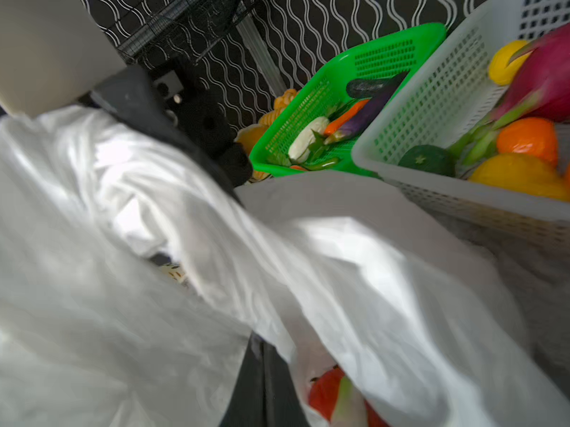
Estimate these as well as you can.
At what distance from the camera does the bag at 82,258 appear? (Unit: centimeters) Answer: Roughly 5.8cm.
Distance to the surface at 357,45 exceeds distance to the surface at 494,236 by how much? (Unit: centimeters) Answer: 28.1cm, approximately.
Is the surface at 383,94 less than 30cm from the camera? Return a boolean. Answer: false
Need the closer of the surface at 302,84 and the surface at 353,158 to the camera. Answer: The surface at 353,158 is closer to the camera.
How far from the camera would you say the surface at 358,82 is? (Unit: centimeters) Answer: About 57.5cm from the camera.
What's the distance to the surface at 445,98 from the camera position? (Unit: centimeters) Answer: Maybe 38.2cm.
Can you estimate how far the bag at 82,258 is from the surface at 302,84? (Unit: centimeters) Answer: About 81.8cm, straight-line.
